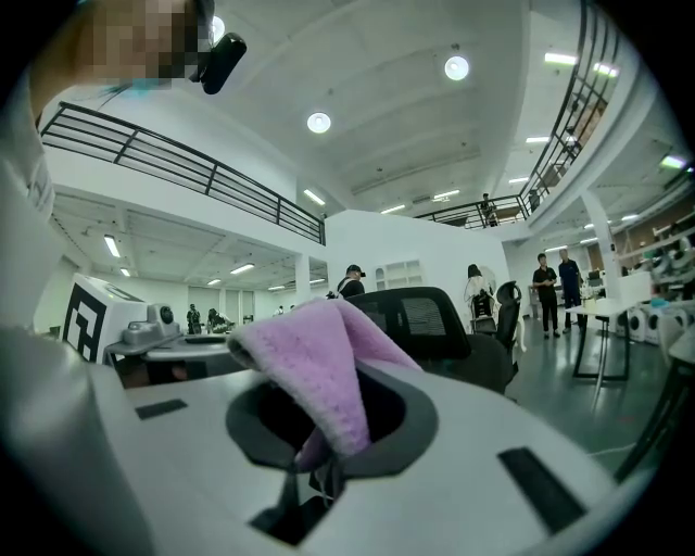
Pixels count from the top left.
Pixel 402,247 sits 3.13m from the camera.
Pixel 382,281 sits 3.15m from the camera.
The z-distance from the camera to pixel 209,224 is 1.89m.
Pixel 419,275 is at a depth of 2.83m.
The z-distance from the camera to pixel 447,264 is 2.69m.
